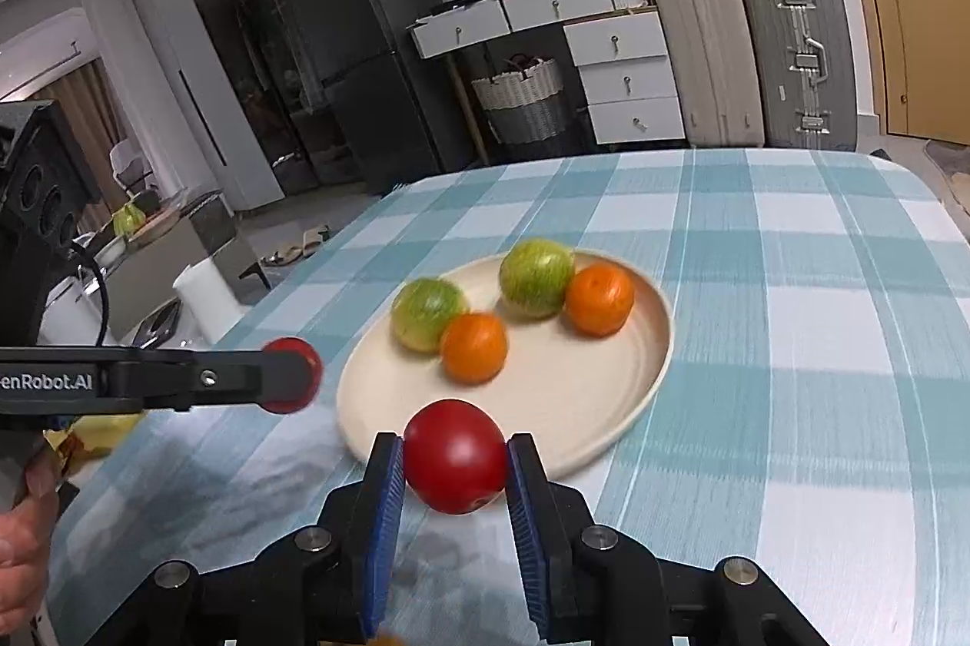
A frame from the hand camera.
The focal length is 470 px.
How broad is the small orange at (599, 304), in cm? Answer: 3.8 cm.
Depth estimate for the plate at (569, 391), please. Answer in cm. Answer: 24.8 cm.
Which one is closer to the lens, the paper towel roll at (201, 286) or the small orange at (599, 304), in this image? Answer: The small orange.
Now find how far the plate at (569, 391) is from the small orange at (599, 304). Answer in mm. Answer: 52 mm.
